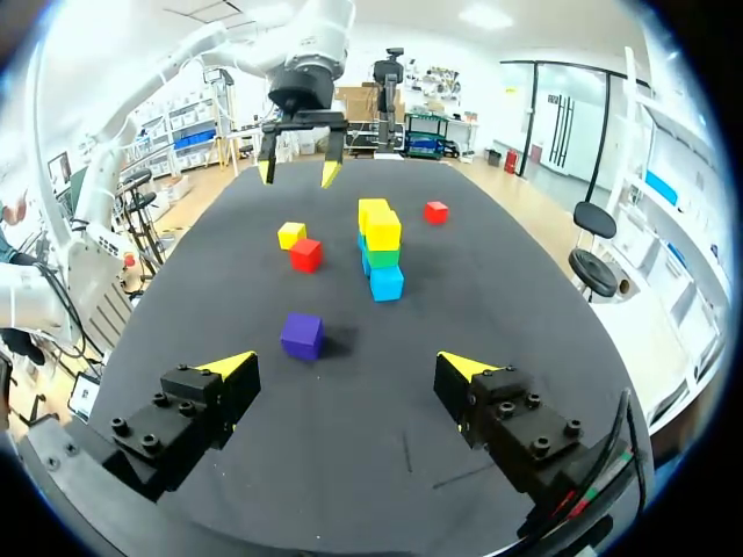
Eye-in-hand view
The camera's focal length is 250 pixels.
<question>Determine the physical width of the red cube at (x=305, y=254).
A. 8 cm
B. 15 cm
C. 28 cm
D. 4 cm</question>
<answer>D. 4 cm</answer>
<question>Determine the physical width of the yellow cube at (x=383, y=223).
A. 3 cm
B. 6 cm</question>
<answer>A. 3 cm</answer>
<question>Determine the physical width of the blue cube at (x=388, y=279).
A. 2 cm
B. 4 cm
C. 1 cm</question>
<answer>B. 4 cm</answer>
<question>Give the depth of the purple cube at (x=303, y=330) relative to the camera.
A. 11 cm
B. 3 cm
C. 6 cm
D. 20 cm</question>
<answer>D. 20 cm</answer>
<question>Not the pixel distance, the real one: how far is the yellow cube at (x=383, y=223) from the purple cube at (x=303, y=330)?
A. 18 cm
B. 12 cm</question>
<answer>B. 12 cm</answer>
<question>What distance separates the blue cube at (x=388, y=279) from the camera?
A. 46 cm
B. 26 cm</question>
<answer>B. 26 cm</answer>
